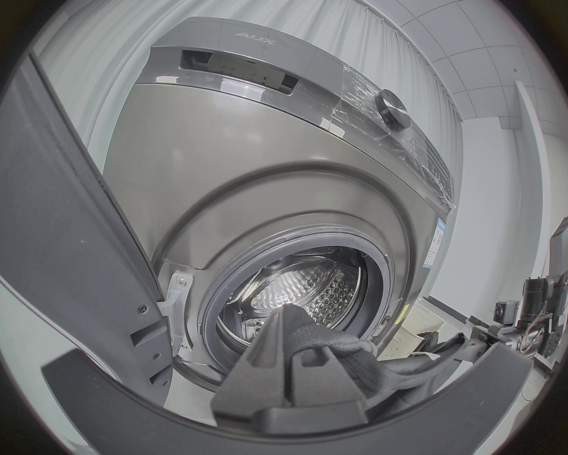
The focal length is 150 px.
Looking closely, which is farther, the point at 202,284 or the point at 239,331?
the point at 239,331

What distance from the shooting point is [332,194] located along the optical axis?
0.171m

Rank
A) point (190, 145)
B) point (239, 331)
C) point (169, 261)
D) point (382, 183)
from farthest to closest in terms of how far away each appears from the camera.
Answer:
1. point (239, 331)
2. point (382, 183)
3. point (169, 261)
4. point (190, 145)

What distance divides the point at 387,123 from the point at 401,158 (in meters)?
0.054

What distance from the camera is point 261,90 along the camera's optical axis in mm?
116

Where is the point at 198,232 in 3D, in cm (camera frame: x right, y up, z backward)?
(-8.5, -0.6, -14.1)

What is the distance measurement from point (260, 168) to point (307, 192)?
0.057 metres

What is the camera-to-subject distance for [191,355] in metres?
0.166

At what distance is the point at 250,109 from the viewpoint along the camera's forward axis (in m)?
0.119

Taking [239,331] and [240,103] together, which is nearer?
[240,103]

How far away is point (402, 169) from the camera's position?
0.178m

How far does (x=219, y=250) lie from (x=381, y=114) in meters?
0.253

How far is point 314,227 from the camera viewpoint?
0.171 m

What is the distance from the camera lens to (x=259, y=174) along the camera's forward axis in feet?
0.460

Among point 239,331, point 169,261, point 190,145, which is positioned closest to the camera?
point 190,145

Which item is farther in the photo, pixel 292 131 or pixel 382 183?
pixel 382 183

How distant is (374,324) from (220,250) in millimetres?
325

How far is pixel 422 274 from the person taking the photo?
26.6 centimetres

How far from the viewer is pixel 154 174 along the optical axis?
112 mm

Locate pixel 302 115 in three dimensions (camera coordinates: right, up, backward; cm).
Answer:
(1.8, 11.0, -13.1)

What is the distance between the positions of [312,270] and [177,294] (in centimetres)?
47.6

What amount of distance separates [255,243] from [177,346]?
181 mm

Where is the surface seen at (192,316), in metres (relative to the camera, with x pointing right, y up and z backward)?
(-0.113, -0.110, -0.155)
